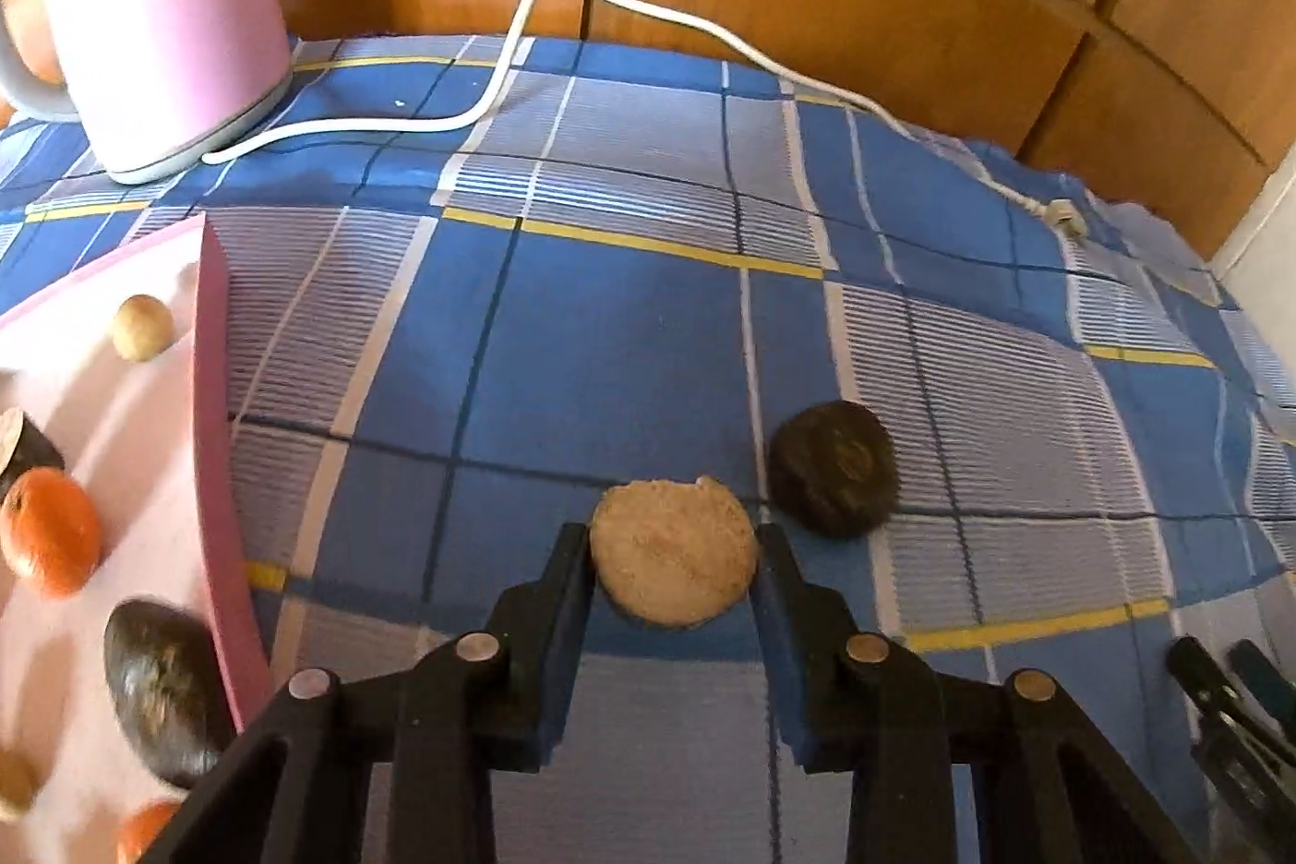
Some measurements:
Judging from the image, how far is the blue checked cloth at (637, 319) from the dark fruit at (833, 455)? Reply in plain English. Roughly 84 millimeters in a straight line.
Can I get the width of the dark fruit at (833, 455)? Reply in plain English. Just about 40 millimeters.
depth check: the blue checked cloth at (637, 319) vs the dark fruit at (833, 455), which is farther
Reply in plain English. The blue checked cloth is farther.
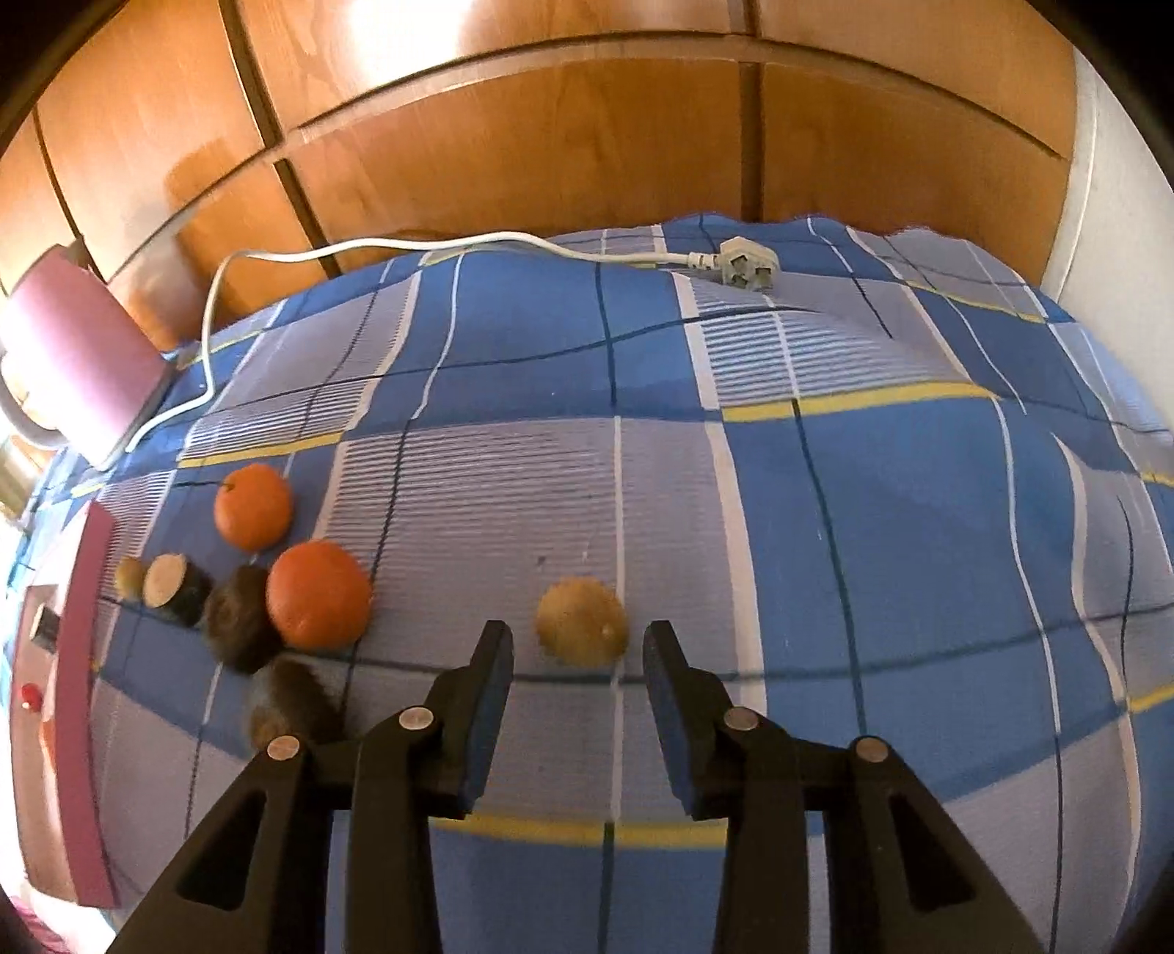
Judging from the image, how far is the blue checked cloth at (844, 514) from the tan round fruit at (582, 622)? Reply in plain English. Roughly 102 millimeters in a straight line.
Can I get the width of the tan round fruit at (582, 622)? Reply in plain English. Just about 26 millimeters.
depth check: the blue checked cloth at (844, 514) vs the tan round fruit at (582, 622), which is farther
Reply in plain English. The blue checked cloth is farther.
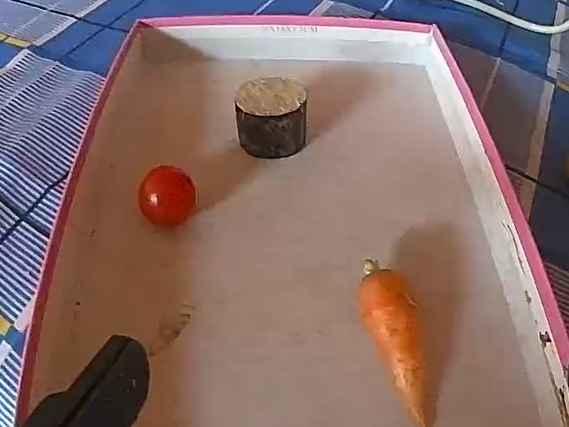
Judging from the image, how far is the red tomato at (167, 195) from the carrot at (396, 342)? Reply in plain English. Roughly 107 millimeters in a straight line.
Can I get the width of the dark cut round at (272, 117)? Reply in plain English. Just about 32 millimeters.
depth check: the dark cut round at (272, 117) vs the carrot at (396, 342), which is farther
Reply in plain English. The dark cut round is farther.
